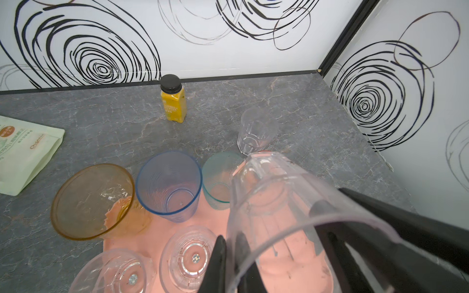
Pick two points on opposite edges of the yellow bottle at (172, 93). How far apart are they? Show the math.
Actual size ≈ 10.5 cm
Edge pixels: (170, 74), (176, 121)
Size in the image = √((176 - 170)² + (121 - 74)²) = 47 px
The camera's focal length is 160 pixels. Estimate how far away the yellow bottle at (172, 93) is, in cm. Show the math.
Distance = focal length × actual size / size in the image = 160 × 10.5 / 47 = 35.7 cm
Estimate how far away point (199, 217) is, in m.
0.330
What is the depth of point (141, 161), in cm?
36.6
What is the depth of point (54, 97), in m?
0.402
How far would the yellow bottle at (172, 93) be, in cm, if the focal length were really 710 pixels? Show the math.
Distance = focal length × actual size / size in the image = 710 × 10.5 / 47 = 158.6 cm
